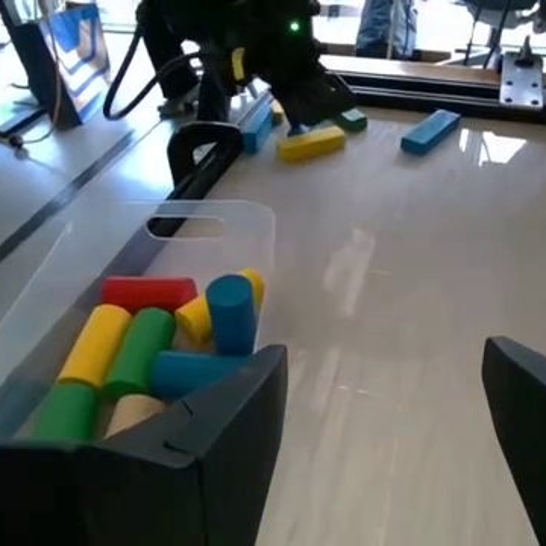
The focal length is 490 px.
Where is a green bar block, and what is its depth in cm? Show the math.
Position in the image: (149, 334)
Edges: (122, 396), (161, 310)
Apparent size = √((161 − 122)² + (396 − 310)²) = 94 px
True size ≈ 6.3 cm
Distance = focal length × true size / apparent size = 490 × 6.3 / 94 = 32.8 cm
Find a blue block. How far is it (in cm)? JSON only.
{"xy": [439, 126], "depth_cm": 55.6}
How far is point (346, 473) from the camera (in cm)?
28.1
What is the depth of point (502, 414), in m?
0.094
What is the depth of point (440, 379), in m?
0.327
